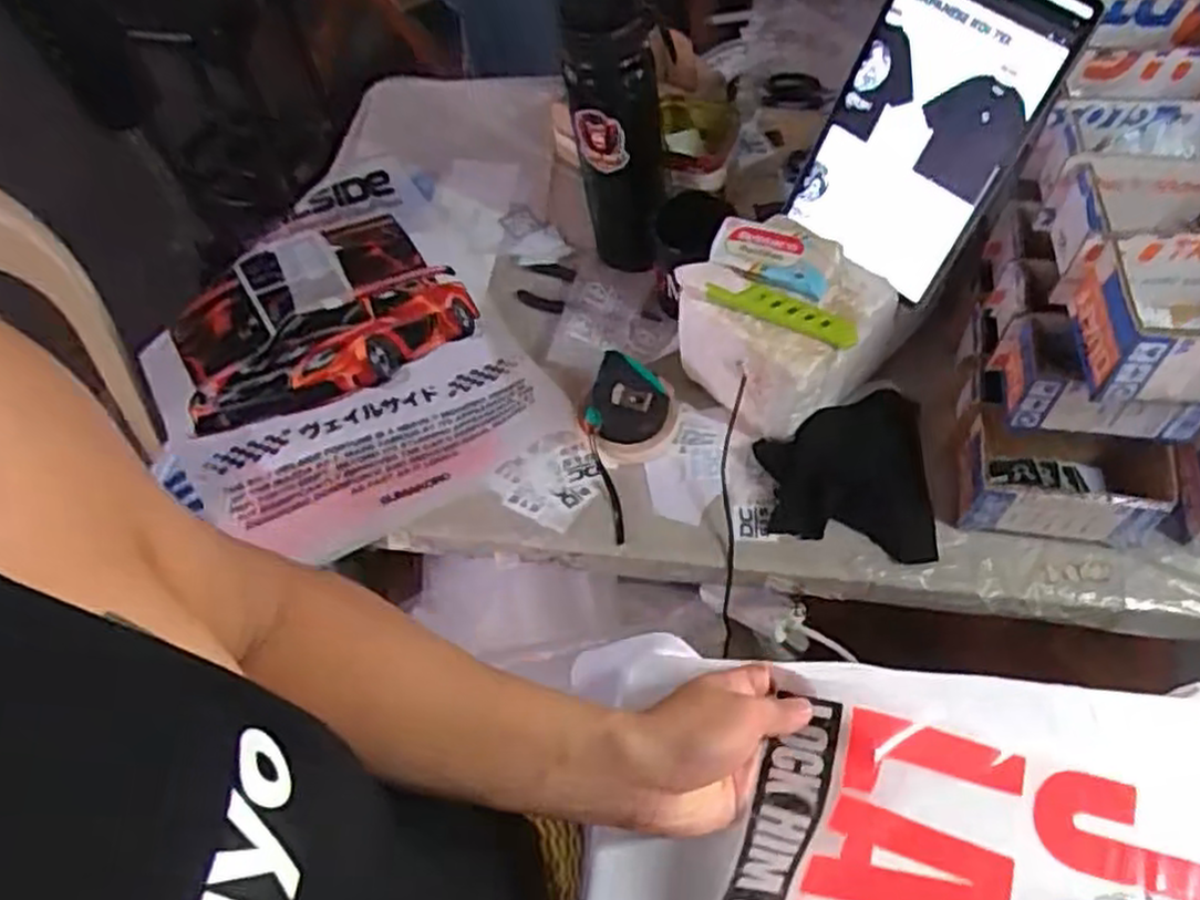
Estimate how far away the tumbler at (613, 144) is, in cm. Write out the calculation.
Endpoints: (605, 30), (639, 272)
Physical size ≈ 22.2 cm
Size in the image = √((639 − 605)² + (272 − 30)²) = 244 px
Focal length ≈ 840 px
Distance from the camera = focal length × physical size ÷ size in the image = 840 × 22.2 ÷ 244 = 76.4 cm
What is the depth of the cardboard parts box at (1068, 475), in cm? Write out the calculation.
Endpoints: (958, 465), (1178, 493)
Physical size ≈ 18.8 cm
Size in the image = √((1178 − 958)² + (493 − 465)²) = 222 px
Distance from the camera = focal length × physical size ÷ size in the image = 840 × 18.8 ÷ 222 = 71.1 cm
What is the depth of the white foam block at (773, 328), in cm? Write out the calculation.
Endpoints: (722, 223), (873, 374)
Physical size ≈ 19.2 cm
Size in the image = √((873 − 722)² + (374 − 223)²) = 214 px
Distance from the camera = focal length × physical size ÷ size in the image = 840 × 19.2 ÷ 214 = 75.4 cm
